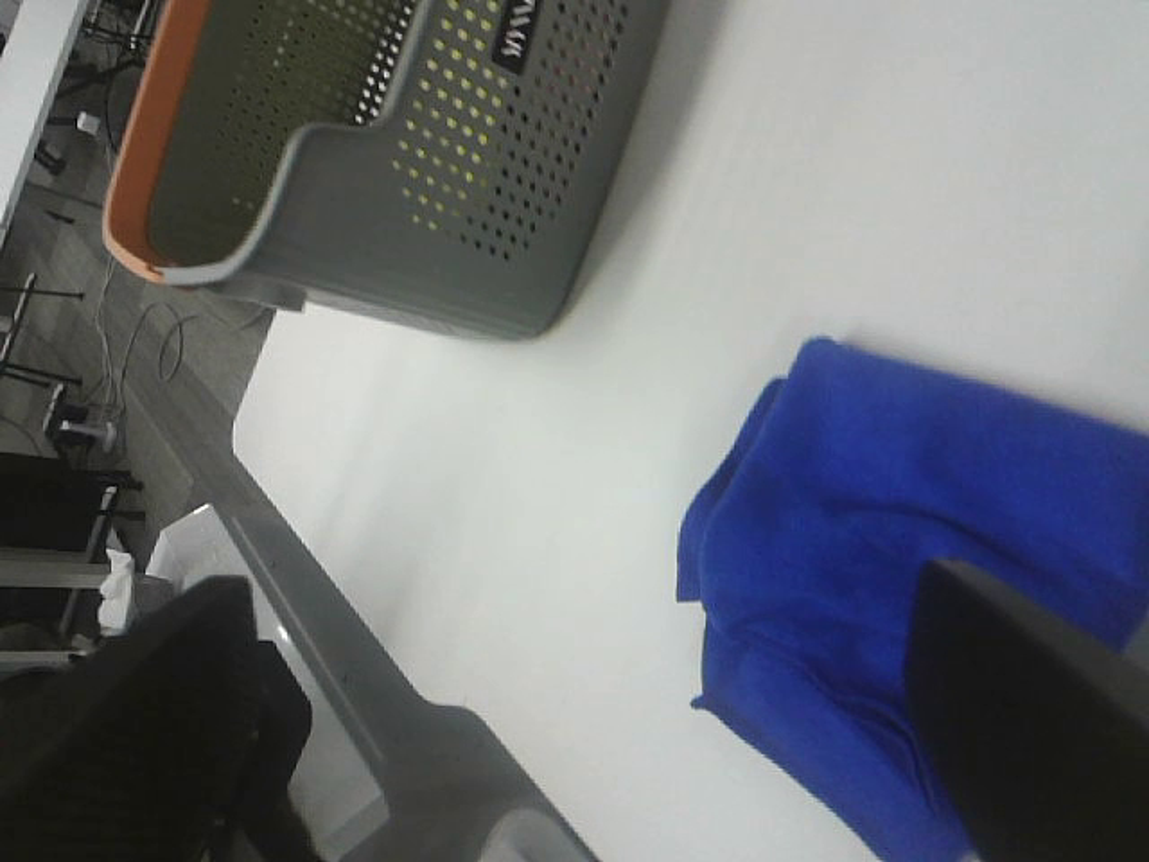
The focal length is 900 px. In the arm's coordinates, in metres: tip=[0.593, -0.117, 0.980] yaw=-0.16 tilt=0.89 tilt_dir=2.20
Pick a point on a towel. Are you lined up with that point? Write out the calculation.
Towel: pixel (871, 466)
Going straight down, the gripper lands at: (1037, 613)
Gap right in the image ≈ -0.045 m
Gap up in the image ≈ 0.052 m
Image right, in the arm's axes = (cos(yaw), sin(yaw)) = (cos(-0.16), sin(-0.16)) = (0.987, -0.159)
Image up, in the arm's axes = (-sin(yaw), cos(yaw)) = (0.159, 0.987)
Move = gap right × image right + gap up × image up = -0.045 × (0.987, -0.159) + 0.052 × (0.159, 0.987) = (-0.036, 0.058) m
Target = tip + move = (0.593, -0.117) + (-0.036, 0.058) = (0.557, -0.059) m
Distance to move = √((-0.036)² + 0.058²) = 0.068 m
Lined up (within 0.02 m)? 0.068 ≥ 0.02, so no
